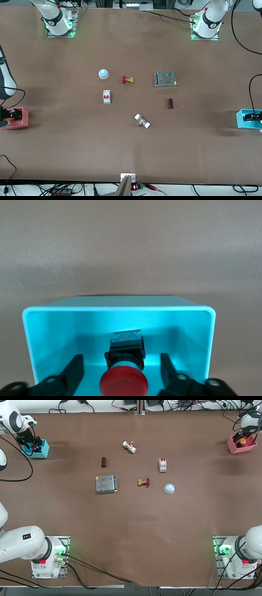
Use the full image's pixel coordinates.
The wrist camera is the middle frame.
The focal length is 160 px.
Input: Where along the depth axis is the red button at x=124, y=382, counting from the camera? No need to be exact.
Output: 5 in
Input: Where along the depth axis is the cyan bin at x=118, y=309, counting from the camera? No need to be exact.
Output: 5 in
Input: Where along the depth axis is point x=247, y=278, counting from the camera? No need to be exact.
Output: 7 in
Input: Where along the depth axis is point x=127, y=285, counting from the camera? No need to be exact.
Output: 7 in
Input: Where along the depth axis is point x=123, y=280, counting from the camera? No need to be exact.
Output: 7 in
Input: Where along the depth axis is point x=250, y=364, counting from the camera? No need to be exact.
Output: 8 in
